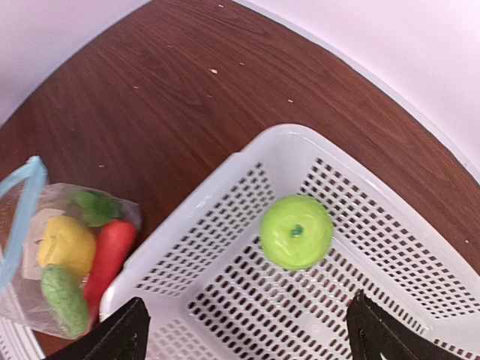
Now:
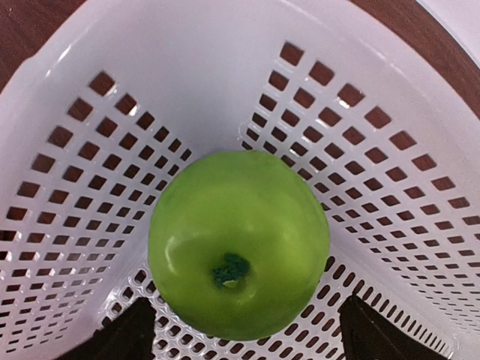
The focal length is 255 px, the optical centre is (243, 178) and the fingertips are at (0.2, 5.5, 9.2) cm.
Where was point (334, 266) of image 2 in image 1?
[335, 254]
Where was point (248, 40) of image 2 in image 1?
[305, 154]
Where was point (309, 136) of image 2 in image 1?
[325, 189]
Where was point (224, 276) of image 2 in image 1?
[295, 233]
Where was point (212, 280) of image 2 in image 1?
[291, 234]
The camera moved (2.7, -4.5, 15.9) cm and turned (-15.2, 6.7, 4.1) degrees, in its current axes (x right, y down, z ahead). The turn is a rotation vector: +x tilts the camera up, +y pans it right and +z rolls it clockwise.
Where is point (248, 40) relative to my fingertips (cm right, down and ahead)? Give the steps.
Match in image 1: (305, 154)
Lens distortion: too large to triangulate
Depth ≈ 7.5 cm
Right of the camera ≈ 0.2 cm
Down from the camera ≈ -4.6 cm
From the fingertips = (right, down, depth) − fingertips = (0.2, -4.6, 7.5) − (0.2, 5.5, 9.2) = (0.0, -10.1, -1.7) cm
Is that point where the fingertips would close? no
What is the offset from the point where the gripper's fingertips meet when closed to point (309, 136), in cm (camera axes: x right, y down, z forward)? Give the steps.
Match in image 1: (325, 189)
Lens distortion: too large to triangulate
Depth ≈ 9.8 cm
Right of the camera = (x − centre x) × depth ÷ focal length = (309 − 243) × 9.8 ÷ 255 = 2.5 cm
Down from the camera = (y − centre y) × depth ÷ focal length = (136 − 178) × 9.8 ÷ 255 = -1.6 cm
From the fingertips = (right, down, depth) − fingertips = (2.5, -1.6, 9.8) − (0.2, 5.5, 9.2) = (2.3, -7.1, 0.6) cm
Is that point where the fingertips would close? no
